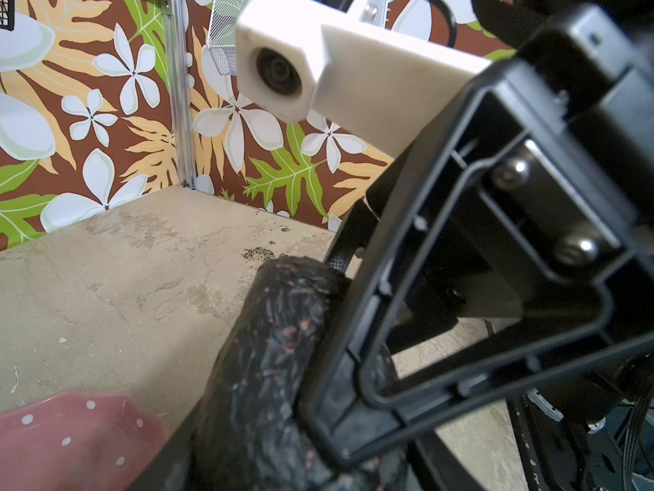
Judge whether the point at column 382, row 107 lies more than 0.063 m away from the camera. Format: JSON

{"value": true}

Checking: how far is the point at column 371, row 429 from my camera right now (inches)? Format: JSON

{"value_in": 2.3}

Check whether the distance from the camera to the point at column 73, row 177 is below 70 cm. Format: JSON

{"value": true}

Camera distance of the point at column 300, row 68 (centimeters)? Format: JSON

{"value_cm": 9.2}

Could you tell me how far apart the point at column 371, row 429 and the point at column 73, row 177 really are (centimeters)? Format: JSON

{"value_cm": 65.4}

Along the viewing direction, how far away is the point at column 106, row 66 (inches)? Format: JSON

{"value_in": 18.8}

